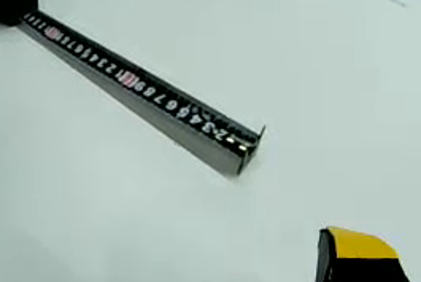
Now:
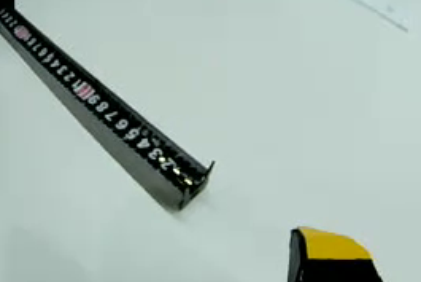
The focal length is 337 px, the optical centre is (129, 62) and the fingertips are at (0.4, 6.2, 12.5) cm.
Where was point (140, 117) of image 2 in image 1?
[188, 96]
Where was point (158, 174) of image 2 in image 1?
[214, 144]
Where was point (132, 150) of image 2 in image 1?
[187, 126]
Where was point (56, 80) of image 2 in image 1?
[98, 73]
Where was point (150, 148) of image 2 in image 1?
[202, 123]
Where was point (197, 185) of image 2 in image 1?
[252, 149]
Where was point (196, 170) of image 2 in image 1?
[248, 136]
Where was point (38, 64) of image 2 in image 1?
[77, 60]
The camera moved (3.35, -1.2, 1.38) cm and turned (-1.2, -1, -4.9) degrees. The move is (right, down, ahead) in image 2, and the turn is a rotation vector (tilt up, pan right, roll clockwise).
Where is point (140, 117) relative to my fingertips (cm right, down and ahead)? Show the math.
Match in image 1: (188, 96)
Lens distortion: small
Without the rotation = (188, 96) rotated by (1.2, 1, 4.9) degrees = (191, 94)
Shift in x = 191 - 140 = 51 px
Pixels from centre = 191 - 129 = 62 px
Depth = (focal length · move right - pixels from centre · move ahead) / shift = (337 · 3.35 - 62 · 1.38) / 51 = (1128.95 - 85.56) / 51 = 1043.39 / 51 = 20.5 cm
Right of the camera = (x - centre x) · depth / focal length = (140 - 129) · 20.5 / 337 = 0.7 cm
Down from the camera = (y - centre y) · depth / focal length = (117 - 62) · 20.5 / 337 = 3.3 cm
Offset = (right, down, depth) - fingertips = (0.7, 3.3, 20.5) - (0.4, 6.2, 12.5) = (0.3, -2.9, 8.0) cm
Between the fingers? no
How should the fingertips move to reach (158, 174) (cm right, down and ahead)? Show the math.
Match in image 1: (214, 144)
Lens distortion: small
Without the rotation = (214, 144) rotated by (1.2, 1, 4.9) degrees = (213, 144)
Shift in x = 213 - 158 = 55 px
Pixels from centre = 213 - 129 = 84 px
Depth = (focal length · move right - pixels from centre · move ahead) / shift = (337 · 3.35 - 84 · 1.38) / 55 = (1128.95 - 115.92) / 55 = 1013.03 / 55 = 18.4 cm
Right of the camera ≈ 1.6 cm
Down from the camera ≈ 6.3 cm
Offset = (right, down, depth) - fingertips = (1.6, 6.3, 18.4) - (0.4, 6.2, 12.5) = (1.2, 0.1, 5.9) cm
Between the fingers? no
